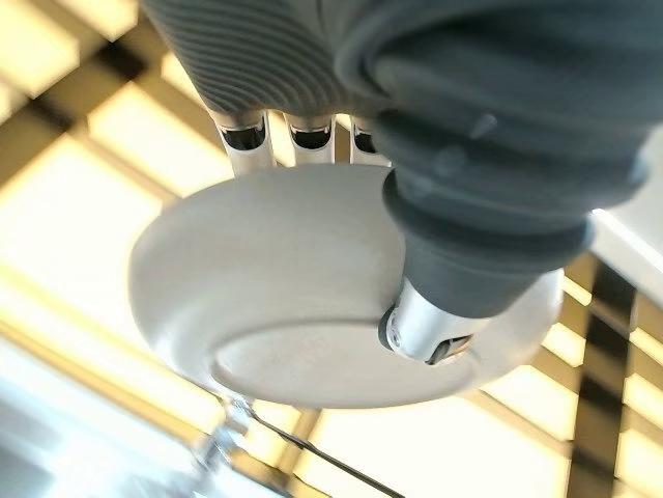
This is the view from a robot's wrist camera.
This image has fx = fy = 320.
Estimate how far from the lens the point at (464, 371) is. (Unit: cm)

I'd say 16.5 cm.

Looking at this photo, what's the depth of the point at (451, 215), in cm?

Roughly 6.2 cm from the viewpoint.

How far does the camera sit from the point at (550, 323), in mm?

I'd estimate 138 mm.

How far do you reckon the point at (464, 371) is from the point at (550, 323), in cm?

Around 4.8 cm.

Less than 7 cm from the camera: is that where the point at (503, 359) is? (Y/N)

N

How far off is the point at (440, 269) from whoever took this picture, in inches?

Maybe 2.8 in.

